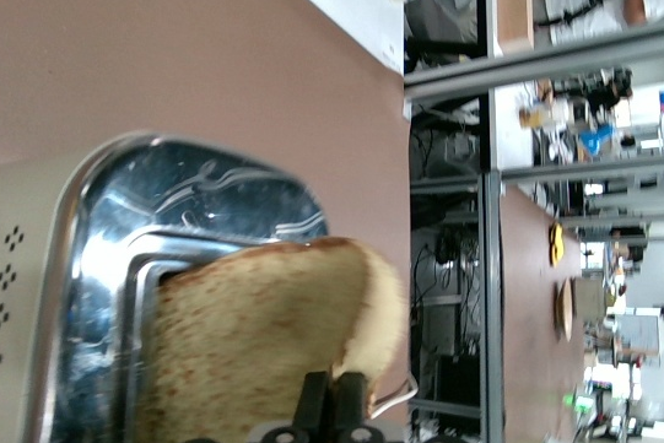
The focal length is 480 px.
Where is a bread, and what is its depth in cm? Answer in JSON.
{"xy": [270, 314], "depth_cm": 17.2}
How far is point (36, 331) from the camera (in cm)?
13.8
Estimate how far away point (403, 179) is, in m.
0.781
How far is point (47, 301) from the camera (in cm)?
13.9
